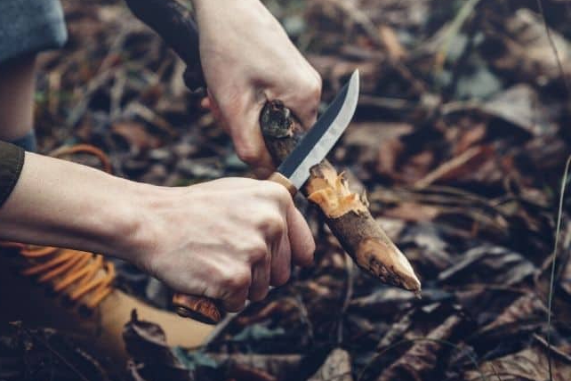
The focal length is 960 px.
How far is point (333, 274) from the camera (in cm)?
84.0
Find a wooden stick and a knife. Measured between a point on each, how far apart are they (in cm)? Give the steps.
Wooden stick: pixel (334, 213), depth: about 66.8 cm
Knife: pixel (290, 179), depth: about 65.3 cm
Difference in the image plane: about 4.0 cm
Depth difference = 66.8 - 65.3 = 1.5 cm
Distance = sqrt(difference in the image plane^2 + depth difference^2) = sqrt(4.0^2 + 1.5^2) = 4.3 cm
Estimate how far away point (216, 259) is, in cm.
59.1
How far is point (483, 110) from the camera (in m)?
1.040
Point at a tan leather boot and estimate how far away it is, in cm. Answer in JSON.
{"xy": [60, 293], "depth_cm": 80.6}
